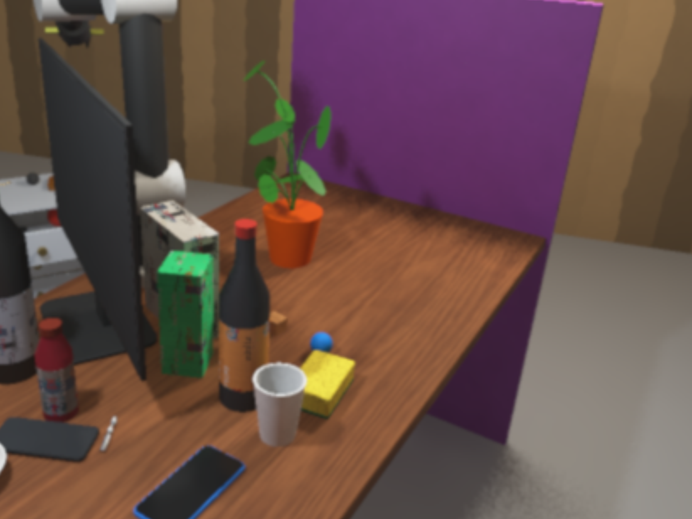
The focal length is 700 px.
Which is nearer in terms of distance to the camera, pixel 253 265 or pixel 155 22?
pixel 253 265

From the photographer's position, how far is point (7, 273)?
0.999 m

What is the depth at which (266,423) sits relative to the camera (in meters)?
0.990

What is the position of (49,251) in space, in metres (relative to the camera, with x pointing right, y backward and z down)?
(-0.823, -1.878, -0.021)

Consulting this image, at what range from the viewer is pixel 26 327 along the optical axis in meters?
1.056

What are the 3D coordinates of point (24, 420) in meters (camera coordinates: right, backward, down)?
(-0.471, -0.997, 0.235)

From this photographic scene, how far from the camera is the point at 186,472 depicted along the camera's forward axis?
3.074 feet

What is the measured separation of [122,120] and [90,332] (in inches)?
20.21

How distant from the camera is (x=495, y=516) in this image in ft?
5.913

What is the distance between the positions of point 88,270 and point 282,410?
0.475 metres

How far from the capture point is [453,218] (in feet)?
5.966

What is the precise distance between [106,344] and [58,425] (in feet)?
0.679

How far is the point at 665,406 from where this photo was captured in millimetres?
2272

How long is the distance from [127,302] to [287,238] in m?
0.528

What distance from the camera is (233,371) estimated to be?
103.6cm

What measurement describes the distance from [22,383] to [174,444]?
0.949 ft

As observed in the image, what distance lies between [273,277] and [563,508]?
3.302 feet

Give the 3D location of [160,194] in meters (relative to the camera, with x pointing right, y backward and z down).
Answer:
(-0.356, -1.307, -0.124)

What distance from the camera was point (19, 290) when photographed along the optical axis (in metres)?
1.024
